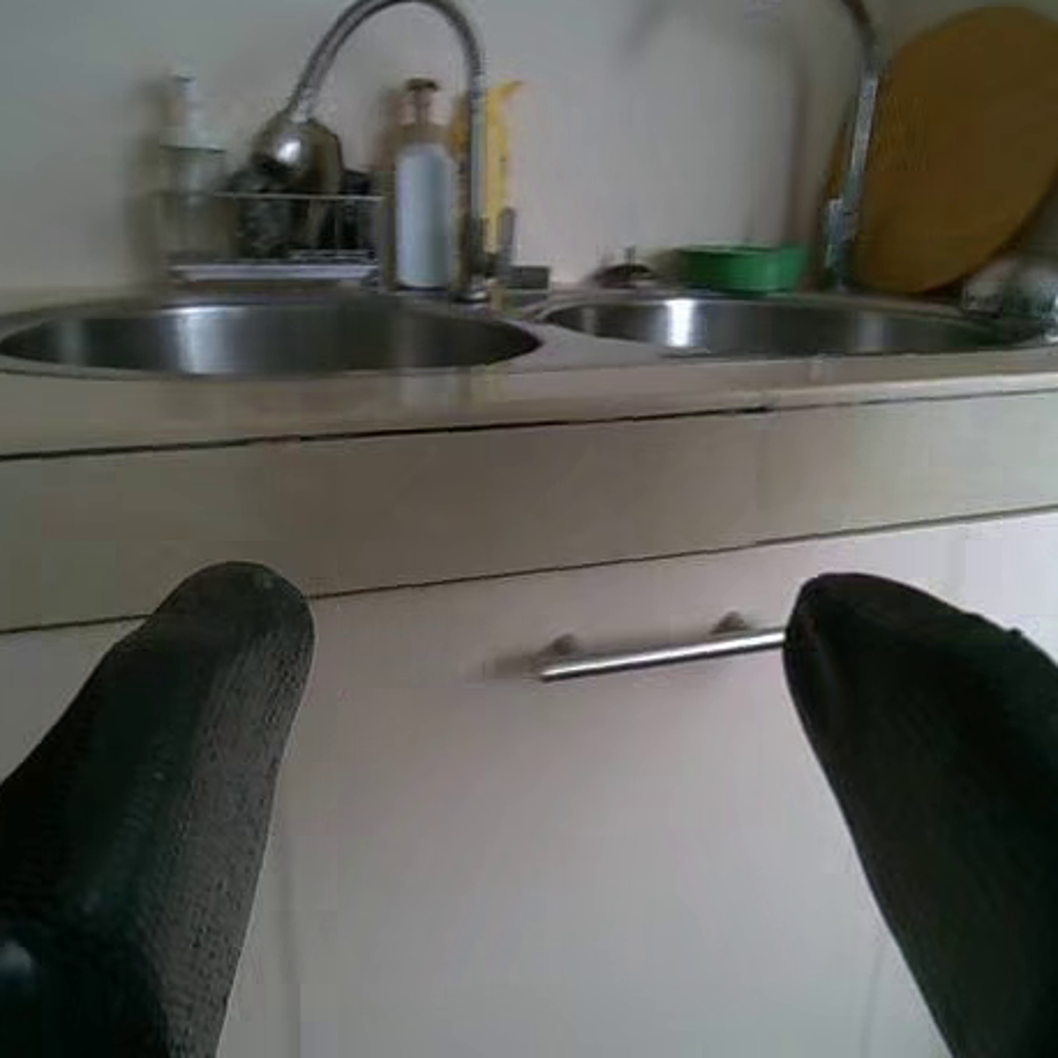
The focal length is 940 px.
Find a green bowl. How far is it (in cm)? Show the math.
Position in the image: (758, 271)
Edge pixels: (682, 269), (802, 269)
Size in pixels = 802 - 682 = 120 px
Real size ~ 12.2 cm
Depth = focal length * real size / size in pixels = 940 * 12.2 / 120 = 95.6 cm
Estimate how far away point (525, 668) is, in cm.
45.6
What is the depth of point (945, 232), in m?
0.930
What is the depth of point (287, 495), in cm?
38.5
